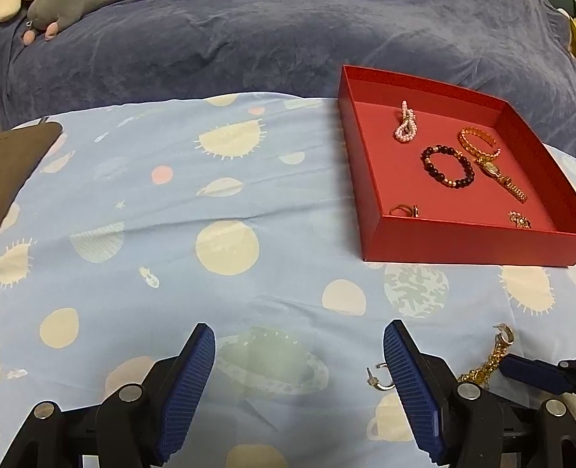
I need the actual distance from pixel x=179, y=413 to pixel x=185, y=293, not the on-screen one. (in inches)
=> about 5.1 inches
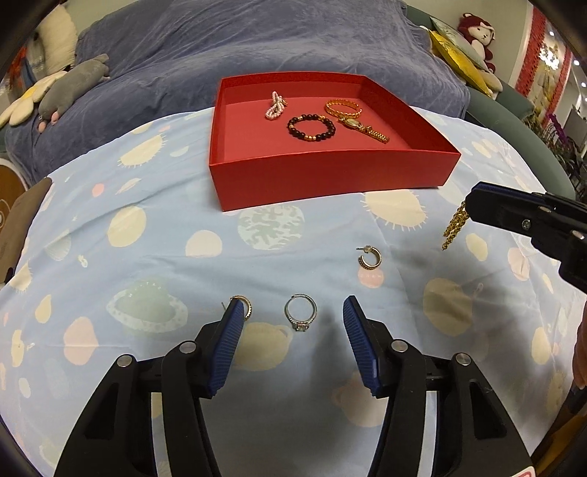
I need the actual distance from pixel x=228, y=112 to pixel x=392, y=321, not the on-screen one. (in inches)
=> about 13.0 inches
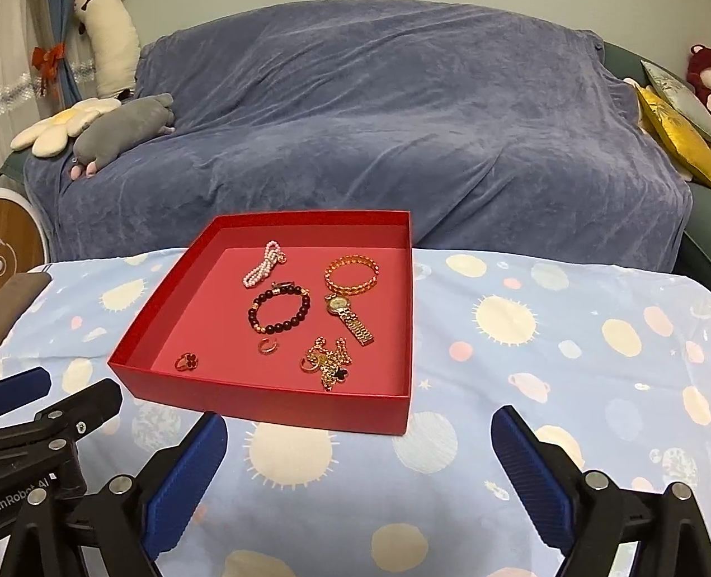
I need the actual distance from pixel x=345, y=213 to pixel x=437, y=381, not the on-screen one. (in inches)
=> about 8.4 inches
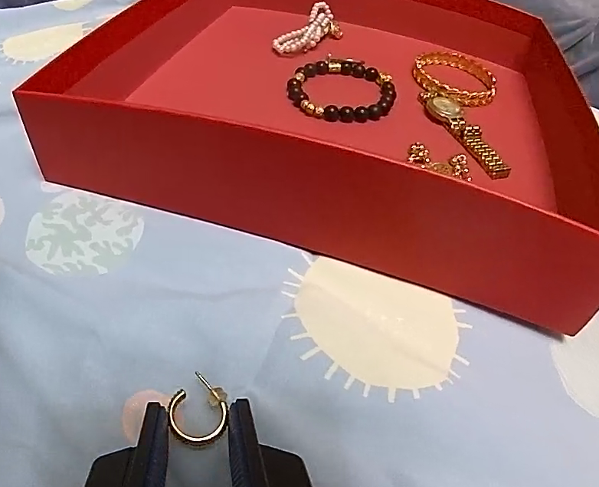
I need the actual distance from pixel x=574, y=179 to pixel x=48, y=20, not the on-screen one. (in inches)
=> about 15.0 inches
